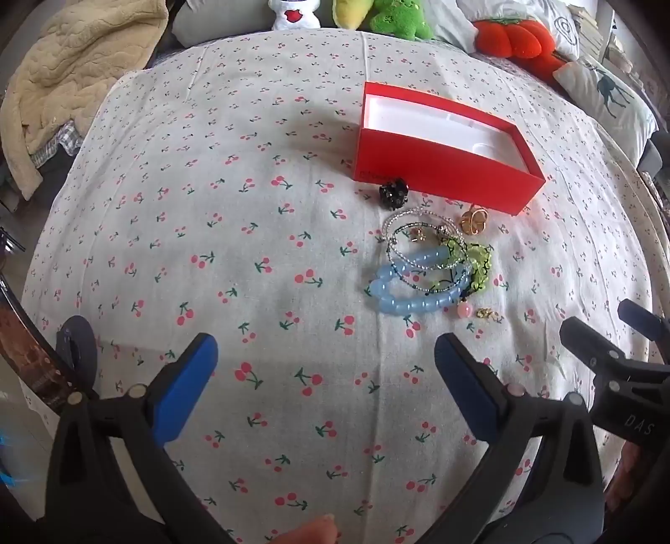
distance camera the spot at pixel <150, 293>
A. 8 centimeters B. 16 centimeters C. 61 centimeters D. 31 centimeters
B. 16 centimeters
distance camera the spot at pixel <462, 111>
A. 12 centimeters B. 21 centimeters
B. 21 centimeters
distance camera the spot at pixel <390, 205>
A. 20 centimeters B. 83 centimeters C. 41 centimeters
A. 20 centimeters
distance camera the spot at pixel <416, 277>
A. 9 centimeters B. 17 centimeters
B. 17 centimeters
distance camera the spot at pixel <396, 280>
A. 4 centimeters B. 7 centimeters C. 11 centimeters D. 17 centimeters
D. 17 centimeters
